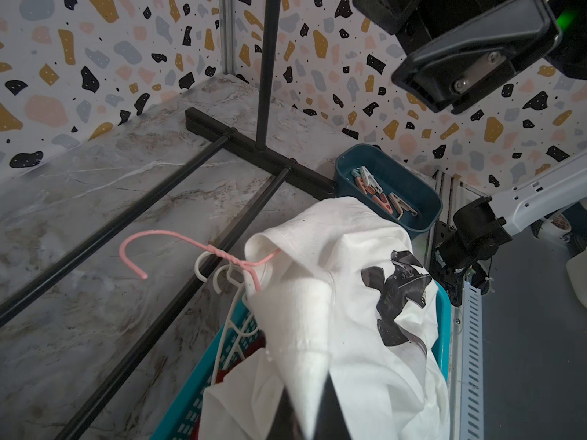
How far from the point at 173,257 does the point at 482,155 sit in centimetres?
79.0

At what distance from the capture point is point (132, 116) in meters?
0.623

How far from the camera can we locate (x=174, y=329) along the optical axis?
0.363 meters

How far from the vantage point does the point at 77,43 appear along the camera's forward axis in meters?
0.477

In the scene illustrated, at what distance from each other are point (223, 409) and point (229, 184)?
40.5cm

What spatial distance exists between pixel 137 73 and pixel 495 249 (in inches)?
32.01

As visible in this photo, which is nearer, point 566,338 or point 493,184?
point 566,338

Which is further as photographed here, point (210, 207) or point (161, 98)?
point (161, 98)

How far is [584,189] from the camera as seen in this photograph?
0.330 m

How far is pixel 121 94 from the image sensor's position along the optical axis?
1.907ft

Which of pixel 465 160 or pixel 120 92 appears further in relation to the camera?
pixel 465 160

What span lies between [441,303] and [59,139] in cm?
72.9

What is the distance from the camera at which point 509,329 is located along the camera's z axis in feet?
1.505

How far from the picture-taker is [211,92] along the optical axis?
725 millimetres

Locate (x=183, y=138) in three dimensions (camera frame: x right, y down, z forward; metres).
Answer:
(-0.249, -0.175, 0.596)

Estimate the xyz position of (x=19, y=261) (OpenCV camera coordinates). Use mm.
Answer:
(-387, 56, 380)

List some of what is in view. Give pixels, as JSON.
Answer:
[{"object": "clothespins", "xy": [380, 197]}, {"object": "pink hanger", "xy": [214, 250]}, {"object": "cloth", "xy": [345, 305]}]

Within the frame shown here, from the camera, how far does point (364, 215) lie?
12.23 inches
